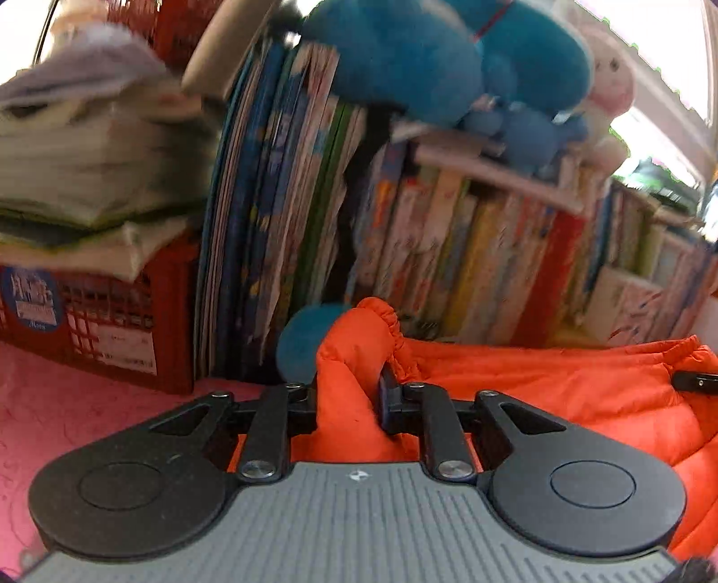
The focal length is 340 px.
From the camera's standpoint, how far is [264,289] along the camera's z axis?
268mm

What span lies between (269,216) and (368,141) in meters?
0.10

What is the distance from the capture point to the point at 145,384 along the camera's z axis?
250 mm

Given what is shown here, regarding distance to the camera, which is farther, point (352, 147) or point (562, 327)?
point (562, 327)

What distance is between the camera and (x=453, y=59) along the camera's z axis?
22.5 centimetres

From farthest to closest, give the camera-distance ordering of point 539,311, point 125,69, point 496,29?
point 539,311, point 496,29, point 125,69

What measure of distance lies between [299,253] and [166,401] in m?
0.17

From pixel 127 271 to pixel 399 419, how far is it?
0.504 feet

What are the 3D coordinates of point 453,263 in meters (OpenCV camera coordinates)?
(0.099, -0.029, 0.337)

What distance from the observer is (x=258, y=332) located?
281 millimetres

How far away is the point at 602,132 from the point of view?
31.1cm

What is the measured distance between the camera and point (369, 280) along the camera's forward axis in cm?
30.9

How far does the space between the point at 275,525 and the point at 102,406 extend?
0.27 m

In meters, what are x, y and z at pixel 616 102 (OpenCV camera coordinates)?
(0.362, -0.264, 0.305)

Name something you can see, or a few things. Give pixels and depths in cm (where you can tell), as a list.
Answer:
- blue ball (299,341): 25.9 cm
- pink bedspread (67,417)
- red crate (112,323): 23.7 cm
- orange padded garment (561,395)

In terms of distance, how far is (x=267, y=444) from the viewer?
0.07 meters

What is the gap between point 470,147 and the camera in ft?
0.92

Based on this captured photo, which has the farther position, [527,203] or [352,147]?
[527,203]
